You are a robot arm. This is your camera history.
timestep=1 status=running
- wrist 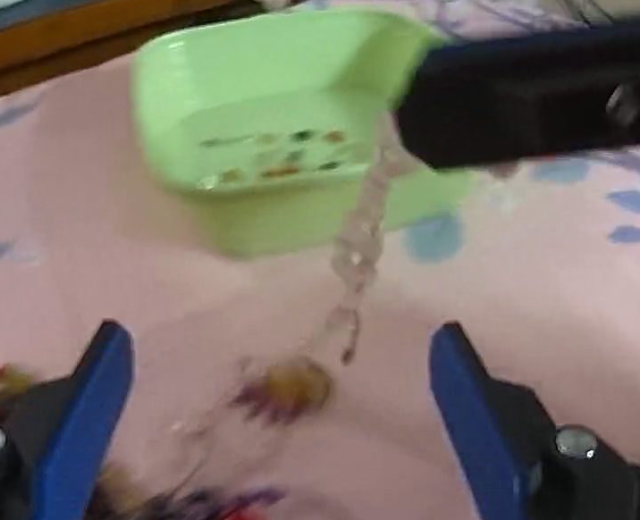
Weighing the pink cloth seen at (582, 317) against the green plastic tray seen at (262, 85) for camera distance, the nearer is the pink cloth.
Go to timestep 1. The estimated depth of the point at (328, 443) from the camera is 7 inches.
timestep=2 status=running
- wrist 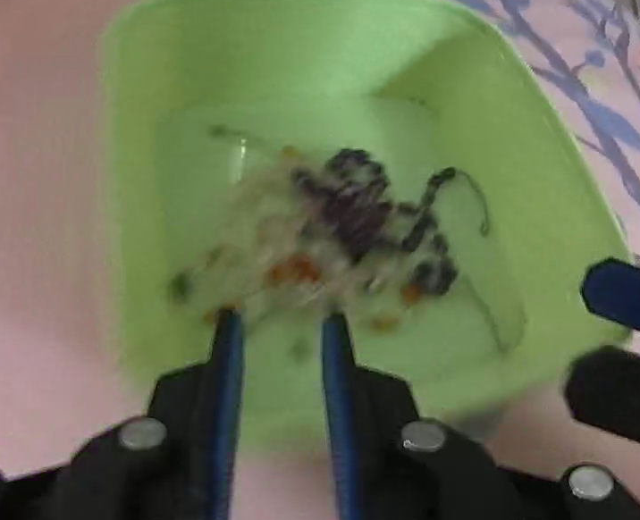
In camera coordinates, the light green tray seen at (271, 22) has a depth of 8 inches.
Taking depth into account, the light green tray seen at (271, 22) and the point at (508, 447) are 8 inches apart.
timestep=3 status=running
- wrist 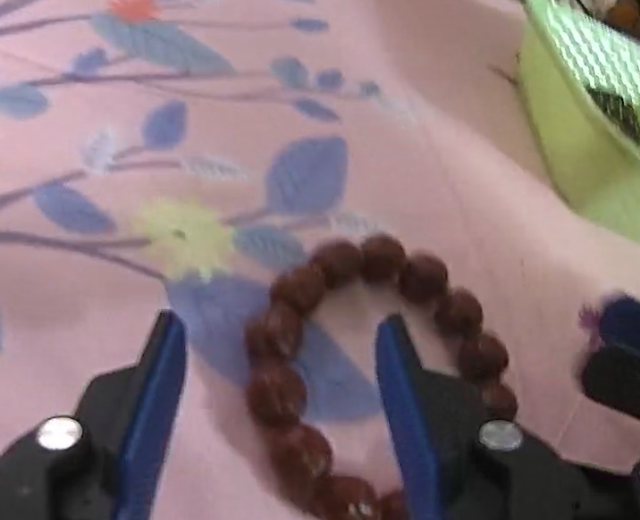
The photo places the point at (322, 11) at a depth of 11 inches.
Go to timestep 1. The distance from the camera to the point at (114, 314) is 9 inches.
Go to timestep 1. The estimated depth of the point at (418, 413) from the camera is 8 inches.
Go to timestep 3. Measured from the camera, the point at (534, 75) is 11 inches away.
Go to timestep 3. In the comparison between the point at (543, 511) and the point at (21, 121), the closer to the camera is the point at (543, 511).
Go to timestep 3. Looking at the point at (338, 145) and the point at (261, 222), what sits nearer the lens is the point at (261, 222).
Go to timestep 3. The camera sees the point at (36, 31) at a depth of 8 inches.
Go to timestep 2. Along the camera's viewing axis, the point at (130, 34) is 7 inches out.
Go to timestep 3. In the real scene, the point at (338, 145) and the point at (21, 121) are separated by 5 inches, point to point.
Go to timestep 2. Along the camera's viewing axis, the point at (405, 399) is 4 inches out.
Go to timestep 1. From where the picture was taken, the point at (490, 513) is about 3 inches away.
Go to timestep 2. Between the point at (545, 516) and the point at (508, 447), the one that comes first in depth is the point at (545, 516).
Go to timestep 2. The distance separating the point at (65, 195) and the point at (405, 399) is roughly 6 inches.
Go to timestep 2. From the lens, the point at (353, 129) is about 9 inches away.
